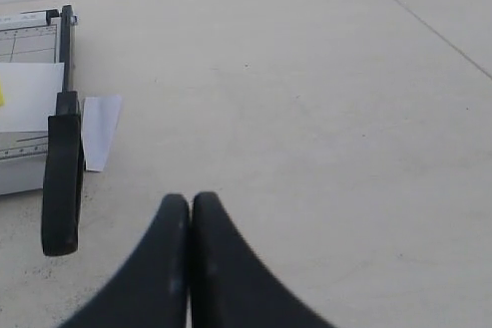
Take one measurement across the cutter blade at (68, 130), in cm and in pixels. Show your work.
True span ≈ 2.0 cm
Edges: (48, 129), (80, 132)
Apparent span = √((80 − 48)² + (132 − 129)²) = 32 px
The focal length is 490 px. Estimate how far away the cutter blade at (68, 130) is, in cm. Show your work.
Distance from the camera = focal length × true span ÷ apparent span = 490 × 2.0 ÷ 32 = 30.6 cm
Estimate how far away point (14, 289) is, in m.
0.302
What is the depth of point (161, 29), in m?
0.567
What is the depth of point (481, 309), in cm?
27.8
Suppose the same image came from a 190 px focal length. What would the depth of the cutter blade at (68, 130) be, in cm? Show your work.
Distance from the camera = focal length × true span ÷ apparent span = 190 × 2.0 ÷ 32 = 11.9 cm
